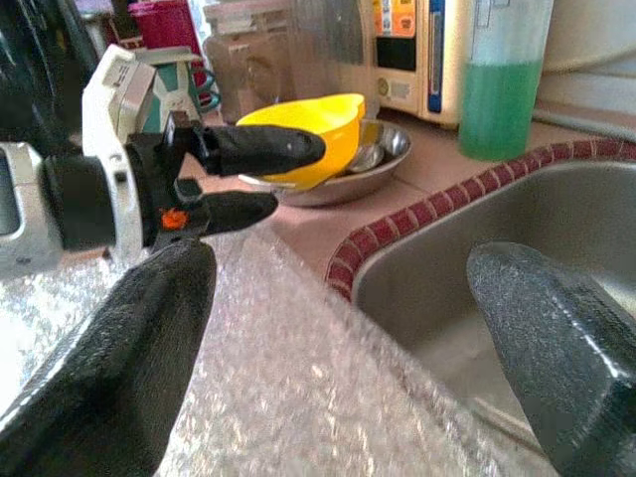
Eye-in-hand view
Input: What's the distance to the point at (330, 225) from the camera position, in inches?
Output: 12 inches
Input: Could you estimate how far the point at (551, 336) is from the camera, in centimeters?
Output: 7 centimeters
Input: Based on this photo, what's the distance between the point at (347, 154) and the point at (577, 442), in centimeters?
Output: 26 centimeters
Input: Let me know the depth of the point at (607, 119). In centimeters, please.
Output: 40 centimeters
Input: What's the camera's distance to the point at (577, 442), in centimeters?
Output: 6 centimeters
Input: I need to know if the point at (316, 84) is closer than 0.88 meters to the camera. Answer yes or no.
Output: yes
